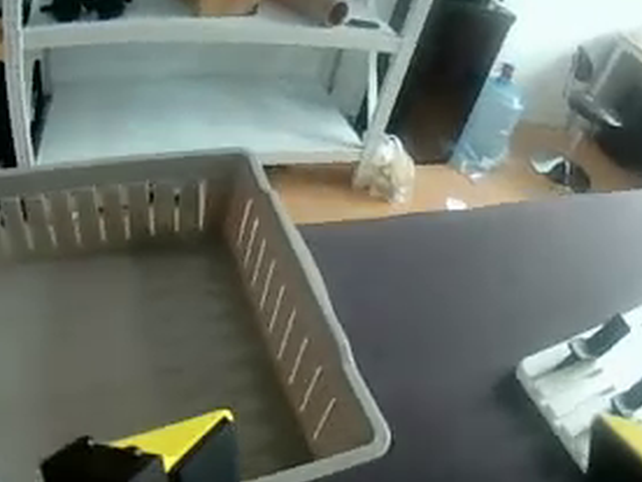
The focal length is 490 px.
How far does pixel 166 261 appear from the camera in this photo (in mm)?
369

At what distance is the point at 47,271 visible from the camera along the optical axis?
336mm

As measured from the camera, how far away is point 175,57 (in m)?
1.700

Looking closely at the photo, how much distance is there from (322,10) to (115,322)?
119.0cm

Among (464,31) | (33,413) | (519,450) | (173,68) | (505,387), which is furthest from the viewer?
(173,68)

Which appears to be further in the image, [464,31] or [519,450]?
[464,31]

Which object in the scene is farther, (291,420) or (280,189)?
(280,189)

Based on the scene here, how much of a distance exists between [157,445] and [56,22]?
4.371ft

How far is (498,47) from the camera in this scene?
1.639m

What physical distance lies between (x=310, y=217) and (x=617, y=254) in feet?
3.821

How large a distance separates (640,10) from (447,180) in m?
1.604

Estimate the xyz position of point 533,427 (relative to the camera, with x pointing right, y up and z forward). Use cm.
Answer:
(15.3, -14.0, 31.8)

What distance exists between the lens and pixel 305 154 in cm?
160.3

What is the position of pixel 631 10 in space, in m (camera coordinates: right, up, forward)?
(1.630, 1.284, 2.052)

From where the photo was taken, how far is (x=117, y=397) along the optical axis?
282 millimetres

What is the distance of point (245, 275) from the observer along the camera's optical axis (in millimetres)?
362

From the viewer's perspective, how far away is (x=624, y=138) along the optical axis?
2421 mm
